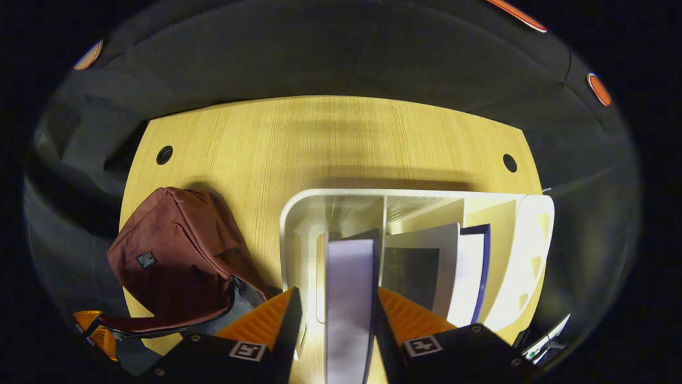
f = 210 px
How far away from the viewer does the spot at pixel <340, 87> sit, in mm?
356 millimeters
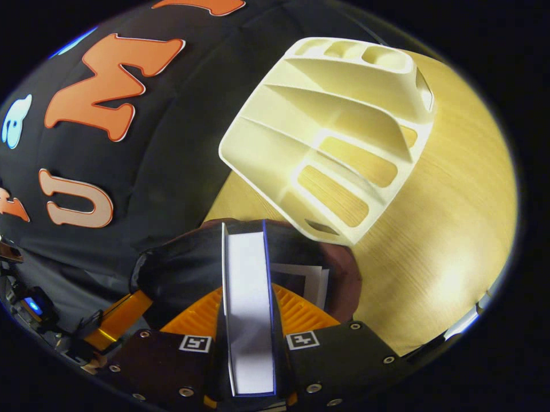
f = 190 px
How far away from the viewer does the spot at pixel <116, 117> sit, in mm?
270 millimeters
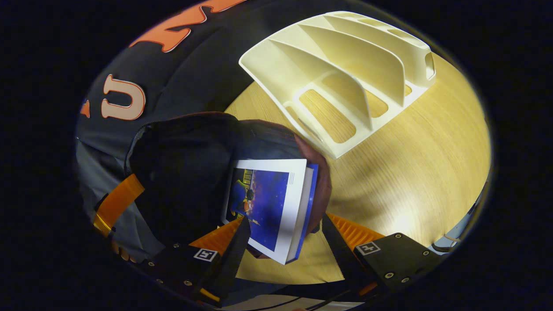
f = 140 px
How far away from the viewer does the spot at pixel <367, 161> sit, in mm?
207 millimeters
